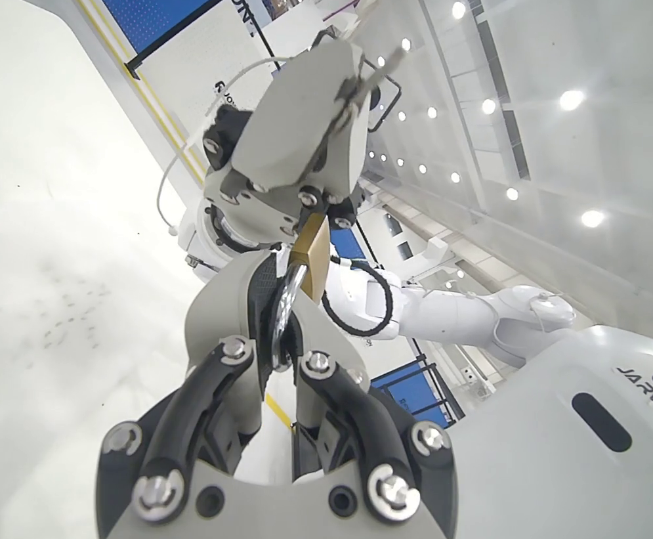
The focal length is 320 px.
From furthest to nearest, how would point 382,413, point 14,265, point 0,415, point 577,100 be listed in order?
point 577,100, point 14,265, point 0,415, point 382,413

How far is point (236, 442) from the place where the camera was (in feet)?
0.349

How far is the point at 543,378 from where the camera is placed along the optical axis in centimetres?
40.5

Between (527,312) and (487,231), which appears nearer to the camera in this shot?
(527,312)

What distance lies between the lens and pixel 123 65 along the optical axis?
2105 millimetres

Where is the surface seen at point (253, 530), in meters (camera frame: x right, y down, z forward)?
(-0.015, 0.056, 0.062)

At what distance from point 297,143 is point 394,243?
7.996m

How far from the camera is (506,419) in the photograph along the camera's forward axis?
392 millimetres

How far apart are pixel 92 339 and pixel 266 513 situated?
0.297 m

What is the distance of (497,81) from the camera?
4.846 m

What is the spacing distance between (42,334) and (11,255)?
2.94 inches

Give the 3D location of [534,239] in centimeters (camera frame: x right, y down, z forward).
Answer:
(366.0, -52.7, 593.1)

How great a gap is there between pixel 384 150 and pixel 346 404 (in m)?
9.129

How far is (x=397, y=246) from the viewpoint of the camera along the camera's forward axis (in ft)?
26.000

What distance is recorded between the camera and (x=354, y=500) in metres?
0.071

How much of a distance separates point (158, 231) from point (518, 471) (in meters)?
0.578

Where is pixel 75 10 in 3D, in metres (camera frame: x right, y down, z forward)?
(-1.735, -1.829, 1.906)

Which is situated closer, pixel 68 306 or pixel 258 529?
pixel 258 529

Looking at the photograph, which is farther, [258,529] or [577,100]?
[577,100]

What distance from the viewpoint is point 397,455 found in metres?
0.079

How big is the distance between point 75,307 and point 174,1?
9.164 feet

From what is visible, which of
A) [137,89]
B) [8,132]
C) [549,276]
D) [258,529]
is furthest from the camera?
[549,276]

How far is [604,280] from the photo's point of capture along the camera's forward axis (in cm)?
509.0
